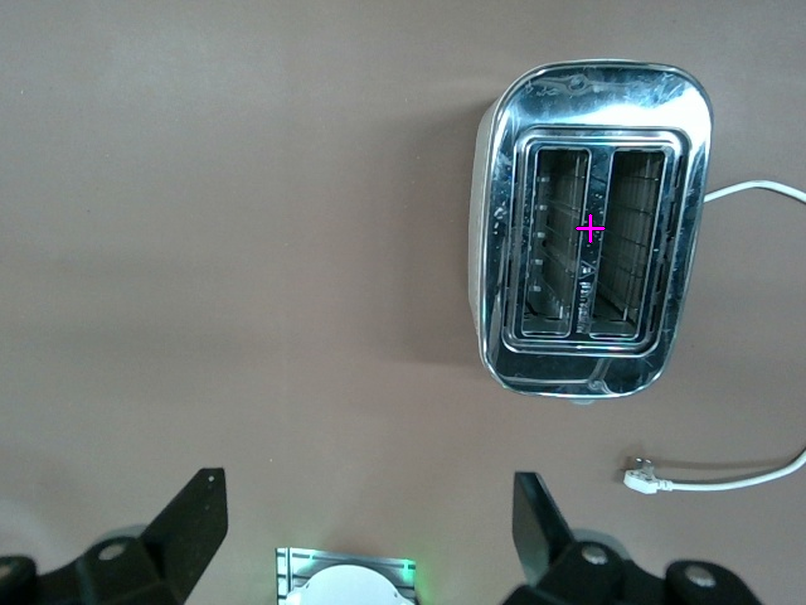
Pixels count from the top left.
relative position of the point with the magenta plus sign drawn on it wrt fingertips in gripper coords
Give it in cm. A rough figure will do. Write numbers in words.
right by fourteen centimetres, up by nine centimetres, forward by twenty centimetres

